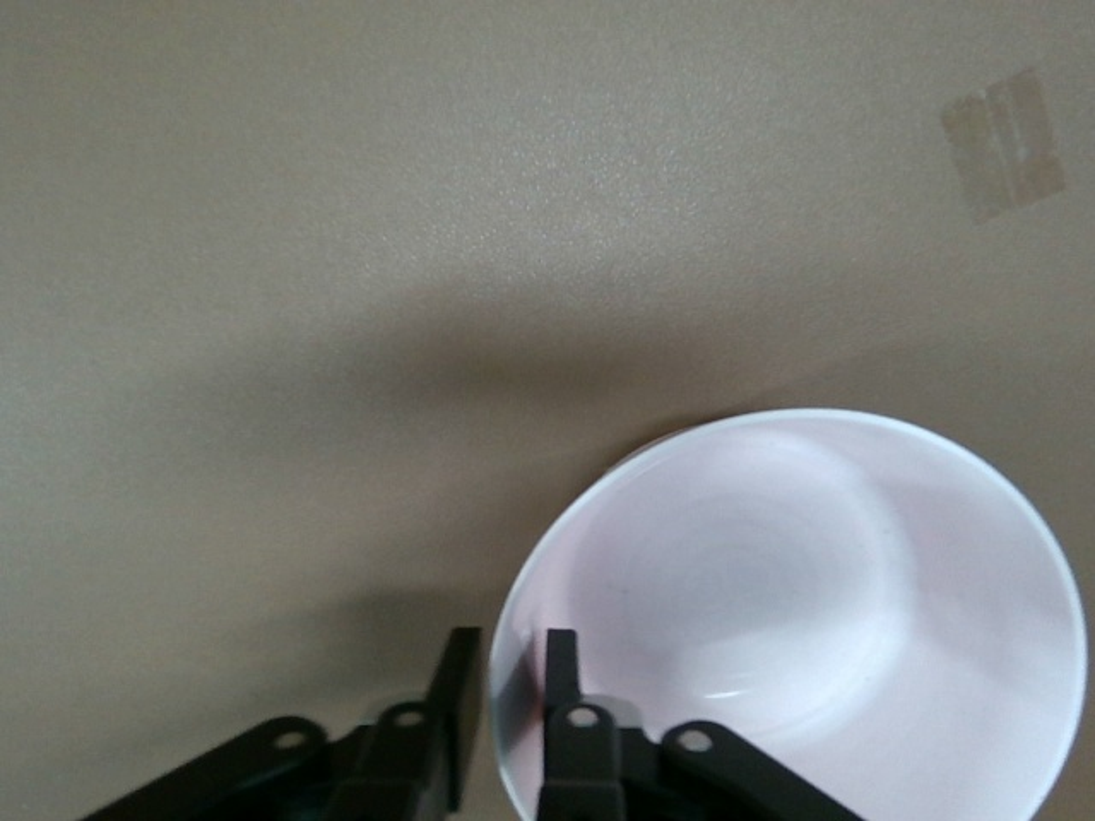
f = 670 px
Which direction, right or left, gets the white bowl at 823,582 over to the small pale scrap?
Right.
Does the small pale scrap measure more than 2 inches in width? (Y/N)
N.
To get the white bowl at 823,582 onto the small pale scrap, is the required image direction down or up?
Up.
